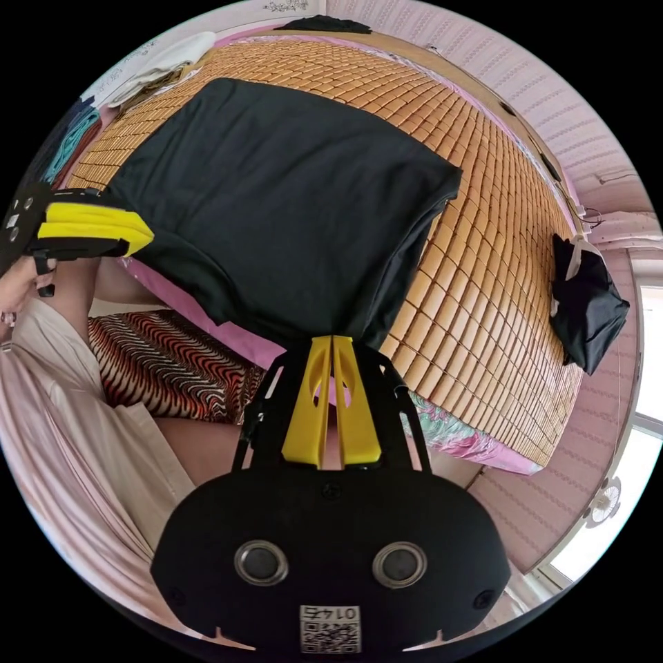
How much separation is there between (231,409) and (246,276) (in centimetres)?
24.5

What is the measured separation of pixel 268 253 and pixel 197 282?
9.7 centimetres

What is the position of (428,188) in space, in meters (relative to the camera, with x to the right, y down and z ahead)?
(0.136, -0.204, 0.199)

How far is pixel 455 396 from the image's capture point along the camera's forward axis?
27.1 centimetres

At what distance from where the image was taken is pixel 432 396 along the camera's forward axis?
26.4 centimetres

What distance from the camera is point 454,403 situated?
0.894ft

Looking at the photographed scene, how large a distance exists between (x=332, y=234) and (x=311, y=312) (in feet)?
0.312

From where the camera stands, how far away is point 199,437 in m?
0.204

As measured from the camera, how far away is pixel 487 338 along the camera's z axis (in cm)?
27.4

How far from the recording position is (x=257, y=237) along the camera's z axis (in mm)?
201

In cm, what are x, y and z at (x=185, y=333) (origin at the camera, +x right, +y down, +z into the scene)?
(-35.2, -1.0, 39.8)

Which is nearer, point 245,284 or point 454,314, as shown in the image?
point 245,284

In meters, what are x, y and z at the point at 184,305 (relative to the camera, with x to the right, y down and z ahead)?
(-0.213, -0.047, 0.237)

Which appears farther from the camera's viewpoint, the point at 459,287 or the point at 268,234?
the point at 459,287

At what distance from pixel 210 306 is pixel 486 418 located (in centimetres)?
50.1

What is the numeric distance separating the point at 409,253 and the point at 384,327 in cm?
10.2

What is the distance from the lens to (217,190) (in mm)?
190

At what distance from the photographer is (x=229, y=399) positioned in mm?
321

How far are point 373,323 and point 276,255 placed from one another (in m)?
0.139

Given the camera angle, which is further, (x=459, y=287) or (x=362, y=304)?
(x=459, y=287)

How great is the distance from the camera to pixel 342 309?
215mm
